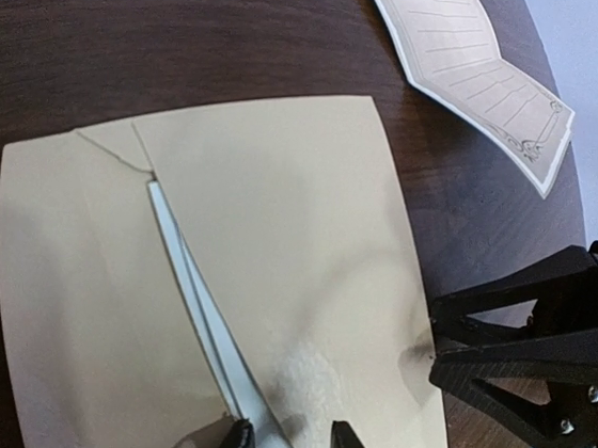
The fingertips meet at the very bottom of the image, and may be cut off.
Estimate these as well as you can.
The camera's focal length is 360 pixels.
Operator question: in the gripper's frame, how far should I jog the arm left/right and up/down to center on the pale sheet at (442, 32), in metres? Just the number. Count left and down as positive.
[-0.092, -0.135]
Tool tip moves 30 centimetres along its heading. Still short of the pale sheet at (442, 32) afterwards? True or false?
false
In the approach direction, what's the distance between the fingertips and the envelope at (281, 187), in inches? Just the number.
1.6
